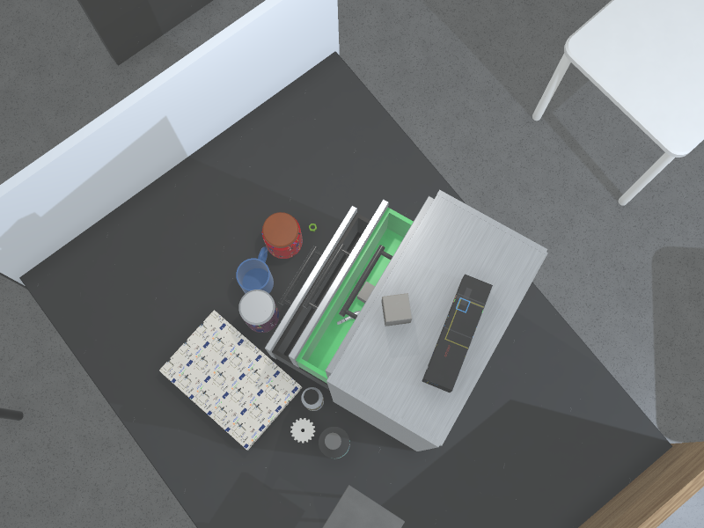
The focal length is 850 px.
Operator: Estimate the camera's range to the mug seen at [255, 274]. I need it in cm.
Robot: 185
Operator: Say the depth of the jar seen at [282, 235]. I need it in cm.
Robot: 177
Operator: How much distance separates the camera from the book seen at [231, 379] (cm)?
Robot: 178
